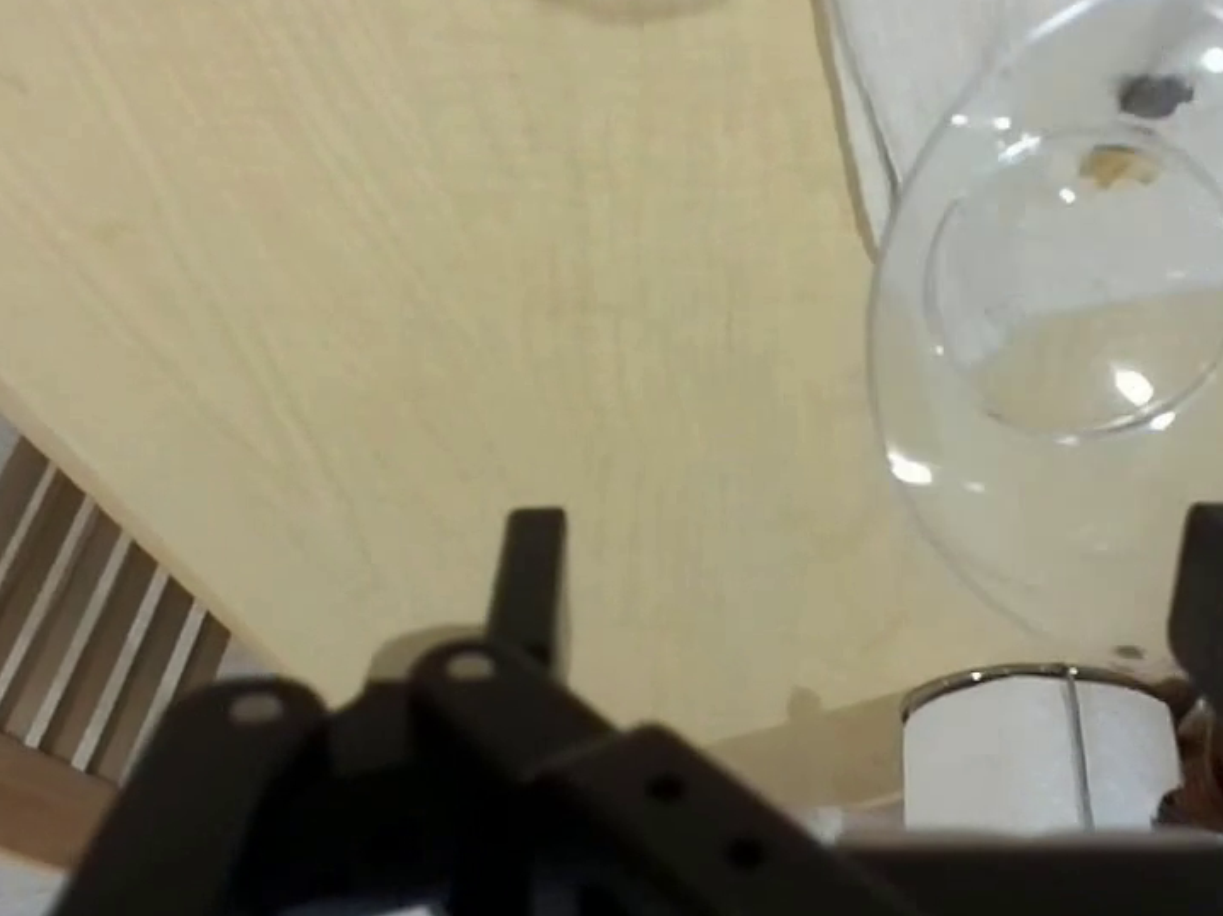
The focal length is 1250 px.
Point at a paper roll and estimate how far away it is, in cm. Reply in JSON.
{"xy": [1041, 753], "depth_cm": 70.6}
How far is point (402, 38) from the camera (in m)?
0.357
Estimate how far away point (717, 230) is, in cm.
41.6
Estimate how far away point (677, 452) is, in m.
0.548
